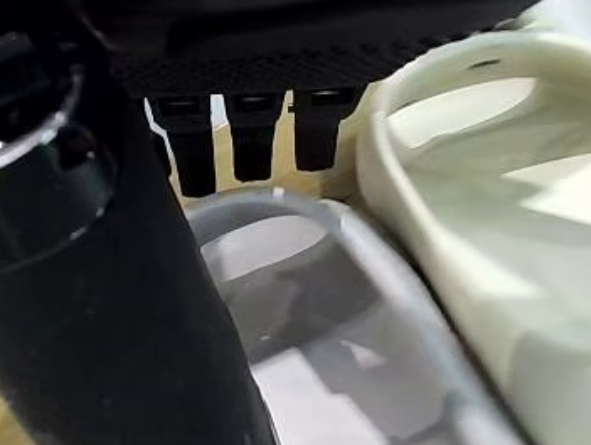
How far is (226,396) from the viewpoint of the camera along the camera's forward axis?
77 millimetres

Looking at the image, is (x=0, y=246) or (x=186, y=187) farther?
(x=186, y=187)

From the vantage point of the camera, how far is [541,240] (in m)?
0.176

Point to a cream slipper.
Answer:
[558,273]

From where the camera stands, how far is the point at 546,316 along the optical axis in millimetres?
154

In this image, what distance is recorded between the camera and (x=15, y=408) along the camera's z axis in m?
0.064

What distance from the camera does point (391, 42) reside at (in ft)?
0.212

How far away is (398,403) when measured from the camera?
18.4 centimetres

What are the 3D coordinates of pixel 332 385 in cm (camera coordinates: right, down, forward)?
(1.3, 6.3, 20.2)

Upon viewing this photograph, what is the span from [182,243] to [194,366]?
1.8cm

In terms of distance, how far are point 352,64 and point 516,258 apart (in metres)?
0.121

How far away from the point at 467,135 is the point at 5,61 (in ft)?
0.621

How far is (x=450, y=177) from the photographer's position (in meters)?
0.200

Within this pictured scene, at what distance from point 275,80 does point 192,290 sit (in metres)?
0.032

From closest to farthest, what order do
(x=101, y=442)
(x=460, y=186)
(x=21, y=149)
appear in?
(x=21, y=149) → (x=101, y=442) → (x=460, y=186)

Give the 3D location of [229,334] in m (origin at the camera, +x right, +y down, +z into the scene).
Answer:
(-0.010, 0.017, 0.078)

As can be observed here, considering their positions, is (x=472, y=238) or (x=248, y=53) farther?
(x=472, y=238)

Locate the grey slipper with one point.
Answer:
(354, 408)

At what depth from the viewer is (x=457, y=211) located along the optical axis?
18.8cm
